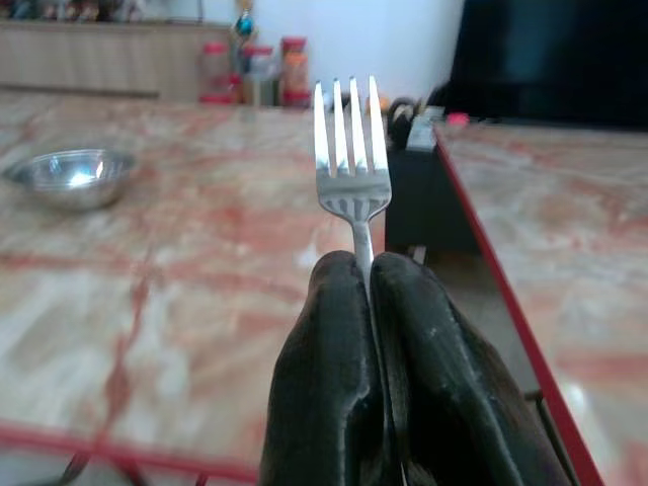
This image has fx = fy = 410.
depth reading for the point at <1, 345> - 26 centimetres
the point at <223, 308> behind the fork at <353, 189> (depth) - 17 centimetres
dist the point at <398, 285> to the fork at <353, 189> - 6 centimetres
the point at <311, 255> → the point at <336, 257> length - 28 centimetres
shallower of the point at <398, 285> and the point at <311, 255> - the point at <398, 285>
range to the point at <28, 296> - 30 centimetres
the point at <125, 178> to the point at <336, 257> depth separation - 33 centimetres
